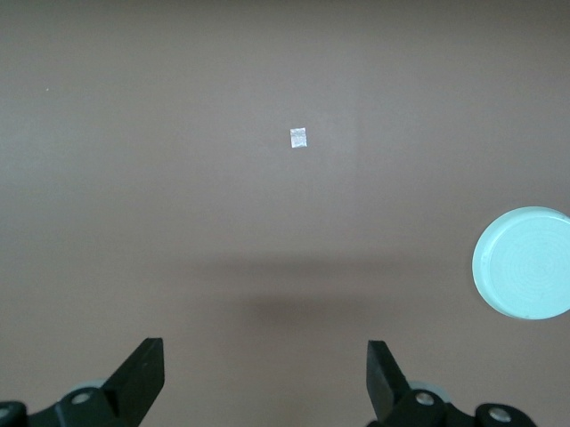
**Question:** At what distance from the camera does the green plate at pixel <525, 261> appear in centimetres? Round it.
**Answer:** 52 cm.

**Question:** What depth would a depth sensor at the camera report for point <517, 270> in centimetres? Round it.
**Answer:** 53 cm.

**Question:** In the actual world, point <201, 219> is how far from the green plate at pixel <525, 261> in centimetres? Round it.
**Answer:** 51 cm.

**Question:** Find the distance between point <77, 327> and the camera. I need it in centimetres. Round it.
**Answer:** 60 cm.

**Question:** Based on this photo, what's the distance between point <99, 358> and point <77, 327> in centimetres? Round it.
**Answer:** 7 cm.

